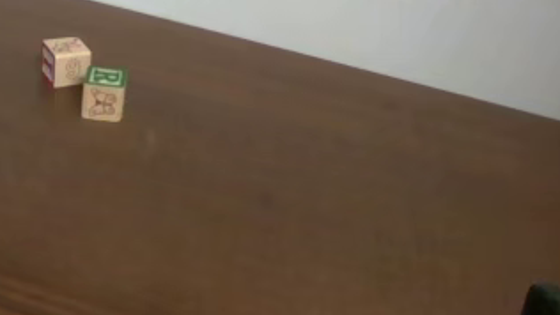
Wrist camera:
Q1. Pixel <280, 46> further away than pixel <481, 292>?
A1. Yes

Q2. i need the depth for pixel <477, 211>
A2. Approx. 456 millimetres

Q3. How much distance separates the camera from pixel <68, 41>?
A3. Approx. 452 millimetres

Q4. Estimate depth: pixel <463, 48>.
A4. Approx. 607 millimetres

Q5. In terms of distance from the camera, does pixel <346, 246> exceed pixel <153, 303>?
A5. Yes

Q6. How long would a straight line from pixel <280, 46> to pixel <477, 211> be?
A6. Approx. 276 millimetres

